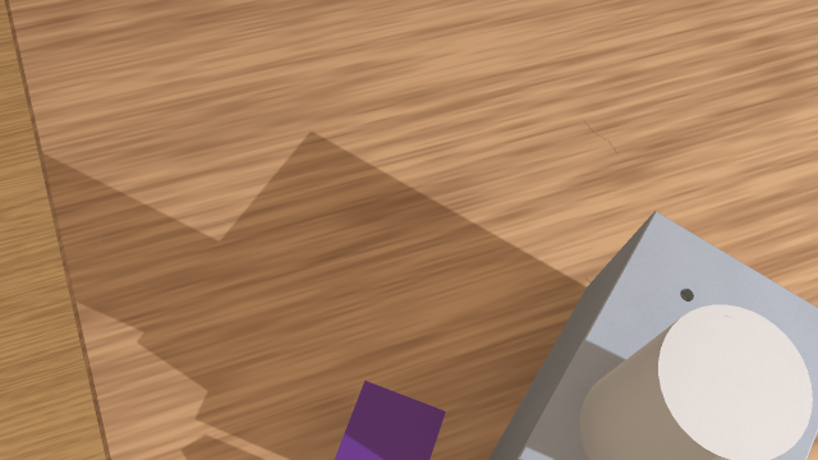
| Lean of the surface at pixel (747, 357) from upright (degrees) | 90° |
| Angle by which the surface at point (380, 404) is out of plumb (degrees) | 90° |
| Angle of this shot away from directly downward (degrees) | 25° |
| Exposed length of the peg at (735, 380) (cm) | 6 centimetres |
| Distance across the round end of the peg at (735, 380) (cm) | 4 centimetres |
